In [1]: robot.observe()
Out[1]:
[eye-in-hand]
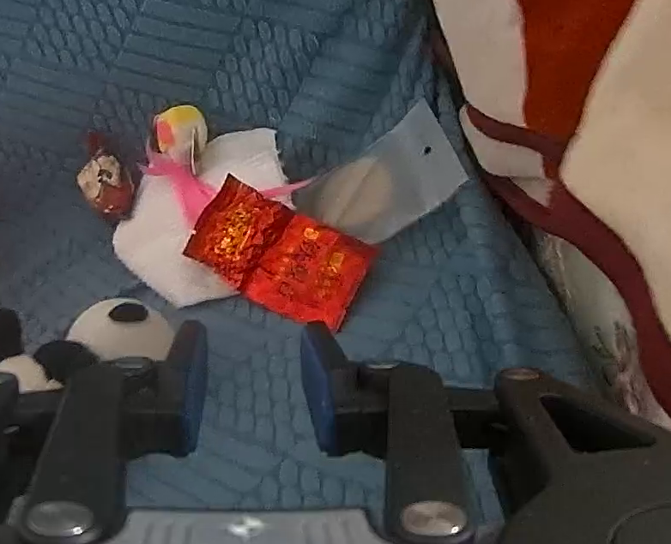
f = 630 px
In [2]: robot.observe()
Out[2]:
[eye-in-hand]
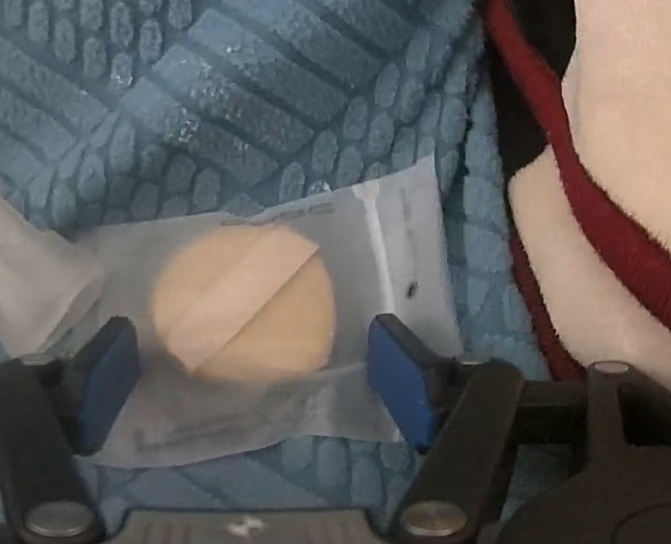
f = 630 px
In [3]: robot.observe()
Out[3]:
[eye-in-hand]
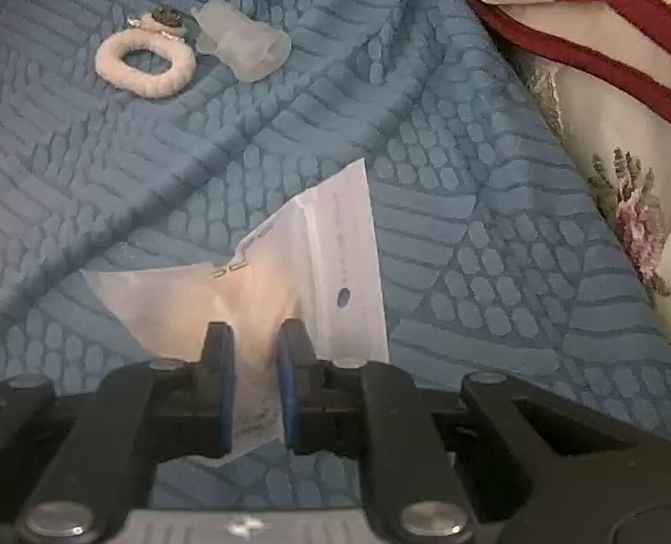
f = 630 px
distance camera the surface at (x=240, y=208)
~27.4 cm
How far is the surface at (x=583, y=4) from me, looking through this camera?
~23.7 cm
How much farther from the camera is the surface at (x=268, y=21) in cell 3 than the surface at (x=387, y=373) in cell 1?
25.2 cm
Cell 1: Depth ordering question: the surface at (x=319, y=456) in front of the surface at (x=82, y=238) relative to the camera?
Yes
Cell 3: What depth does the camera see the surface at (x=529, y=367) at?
~21.7 cm
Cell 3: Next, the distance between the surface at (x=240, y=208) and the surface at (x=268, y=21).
~14.2 cm
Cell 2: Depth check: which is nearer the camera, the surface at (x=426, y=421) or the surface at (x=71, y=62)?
The surface at (x=426, y=421)
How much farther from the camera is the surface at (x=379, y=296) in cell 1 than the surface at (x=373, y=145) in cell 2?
15.3 cm
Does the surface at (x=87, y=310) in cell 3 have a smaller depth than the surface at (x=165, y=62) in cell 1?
Yes
